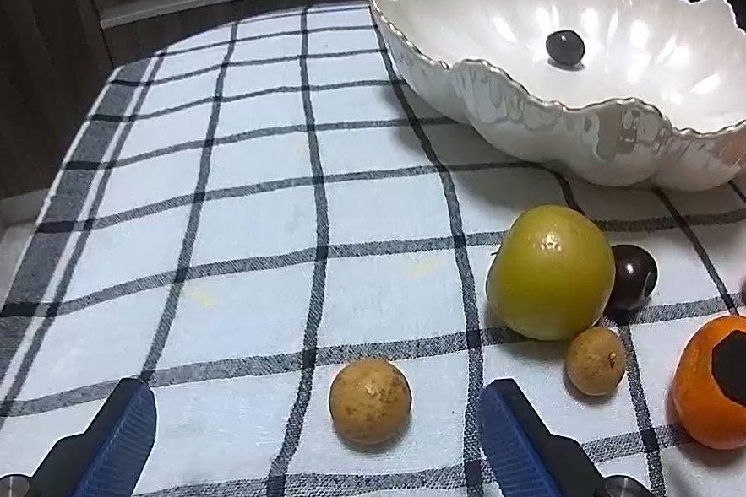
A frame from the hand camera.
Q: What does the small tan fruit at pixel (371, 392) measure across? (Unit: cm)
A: 2.5 centimeters
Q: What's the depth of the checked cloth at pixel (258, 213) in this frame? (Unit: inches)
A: 9.6 inches
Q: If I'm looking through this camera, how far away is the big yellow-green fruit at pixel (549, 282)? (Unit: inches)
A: 6.0 inches
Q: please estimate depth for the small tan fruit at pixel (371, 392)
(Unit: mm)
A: 147 millimeters
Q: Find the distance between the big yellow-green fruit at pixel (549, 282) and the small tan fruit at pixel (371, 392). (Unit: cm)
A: 6.6 centimeters
